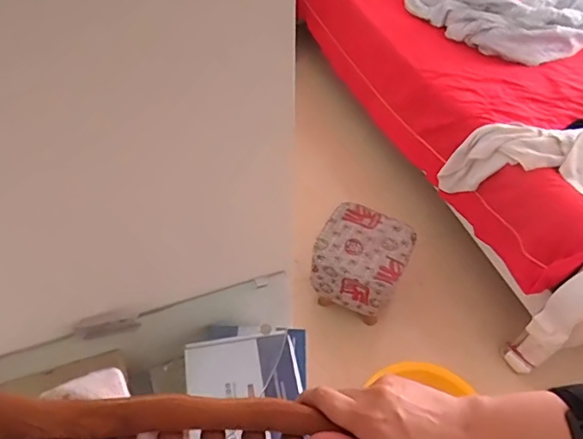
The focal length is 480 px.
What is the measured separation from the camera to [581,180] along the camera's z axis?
129.4 centimetres

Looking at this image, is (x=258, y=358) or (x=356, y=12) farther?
(x=356, y=12)

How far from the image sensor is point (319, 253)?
144.3cm

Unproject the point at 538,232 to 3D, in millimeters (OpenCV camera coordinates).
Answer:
(661, 34, 1282)

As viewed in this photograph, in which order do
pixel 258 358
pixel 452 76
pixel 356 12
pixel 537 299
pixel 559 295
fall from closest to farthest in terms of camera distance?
pixel 258 358
pixel 559 295
pixel 537 299
pixel 452 76
pixel 356 12

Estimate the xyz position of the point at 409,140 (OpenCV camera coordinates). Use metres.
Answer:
(0.441, -0.294, 1.788)

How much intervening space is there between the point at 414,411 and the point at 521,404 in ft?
0.28

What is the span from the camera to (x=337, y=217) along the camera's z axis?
1477 mm

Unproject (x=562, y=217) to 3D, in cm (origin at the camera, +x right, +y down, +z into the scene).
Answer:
(69.9, -0.4, 123.5)

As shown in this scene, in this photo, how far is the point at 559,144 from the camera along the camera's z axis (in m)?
1.34

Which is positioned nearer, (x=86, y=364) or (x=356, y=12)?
(x=86, y=364)

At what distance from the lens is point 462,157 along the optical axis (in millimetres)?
1461

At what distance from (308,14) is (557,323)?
1.78m

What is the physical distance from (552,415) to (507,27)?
1.70 m

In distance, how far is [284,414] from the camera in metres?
0.37

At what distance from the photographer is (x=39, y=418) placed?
1.039 ft

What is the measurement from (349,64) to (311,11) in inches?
16.37

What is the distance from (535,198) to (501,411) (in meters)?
1.05

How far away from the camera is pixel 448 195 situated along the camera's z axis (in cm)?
165.0

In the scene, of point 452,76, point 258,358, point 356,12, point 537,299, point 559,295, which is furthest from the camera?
point 356,12

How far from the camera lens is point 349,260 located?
4.637 ft

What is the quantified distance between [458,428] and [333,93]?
1.86m

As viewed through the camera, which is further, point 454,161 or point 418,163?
point 418,163
